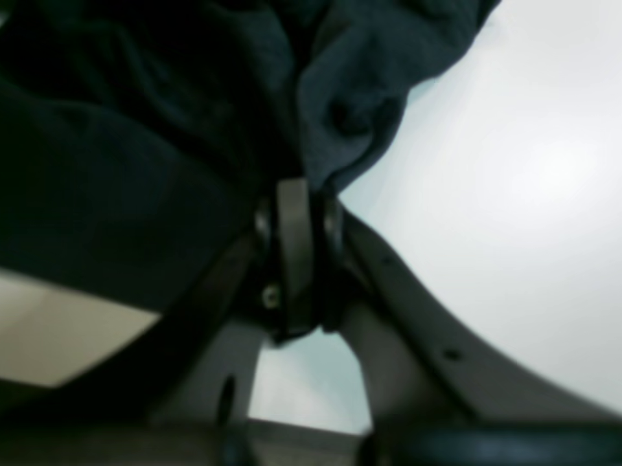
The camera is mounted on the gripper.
Would the spot at 52,332 be more than 22 cm from the camera in this shot? Yes or no?
no
Is the spot at 304,446 or is the spot at 241,248 the farther one from the camera? Tell me briefly.
The spot at 304,446 sits farther back.
camera to the spot at 585,276 longer than camera to the spot at 364,301? Yes or no?
yes
Please determine whether the spot at 598,193 is closer to the camera than the spot at 209,310. Yes or no?
no
dist the spot at 364,301 to the spot at 241,248? Tell me briefly.
About 3.3 cm.
